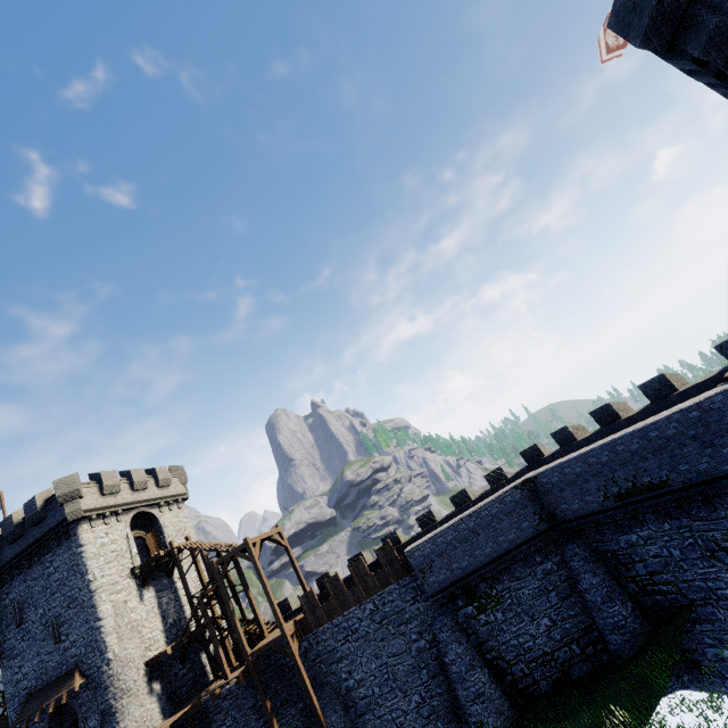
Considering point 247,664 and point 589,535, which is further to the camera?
point 247,664

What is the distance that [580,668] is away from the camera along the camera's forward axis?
18.2 metres

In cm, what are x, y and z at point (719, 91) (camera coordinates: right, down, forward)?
(1360, -1043, 1393)

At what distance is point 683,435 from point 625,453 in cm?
234

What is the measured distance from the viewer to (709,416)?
42.9 ft

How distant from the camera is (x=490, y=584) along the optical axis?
20172 mm

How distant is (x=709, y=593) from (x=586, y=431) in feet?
29.8

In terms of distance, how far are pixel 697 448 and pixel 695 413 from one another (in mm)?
1388

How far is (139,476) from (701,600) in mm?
36864

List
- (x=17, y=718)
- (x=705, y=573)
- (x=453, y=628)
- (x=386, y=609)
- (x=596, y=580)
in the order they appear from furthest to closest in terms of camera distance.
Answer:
(x=17, y=718)
(x=386, y=609)
(x=453, y=628)
(x=596, y=580)
(x=705, y=573)

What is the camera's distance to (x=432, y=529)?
2497cm

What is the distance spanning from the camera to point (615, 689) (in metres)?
14.9

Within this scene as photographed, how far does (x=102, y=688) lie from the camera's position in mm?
22312

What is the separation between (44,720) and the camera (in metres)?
23.3

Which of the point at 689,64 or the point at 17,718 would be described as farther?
the point at 17,718

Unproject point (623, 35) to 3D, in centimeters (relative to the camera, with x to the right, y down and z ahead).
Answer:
(698, -881, 977)

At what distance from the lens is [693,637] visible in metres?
15.9

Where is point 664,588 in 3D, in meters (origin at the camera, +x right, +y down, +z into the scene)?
(13.48, 10.07, 16.31)

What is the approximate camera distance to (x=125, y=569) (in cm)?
2655

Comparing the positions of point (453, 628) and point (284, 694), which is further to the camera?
point (284, 694)

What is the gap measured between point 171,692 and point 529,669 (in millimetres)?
22658

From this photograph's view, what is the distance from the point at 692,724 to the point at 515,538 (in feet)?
27.4

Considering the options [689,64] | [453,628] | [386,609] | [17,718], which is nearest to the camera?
[689,64]
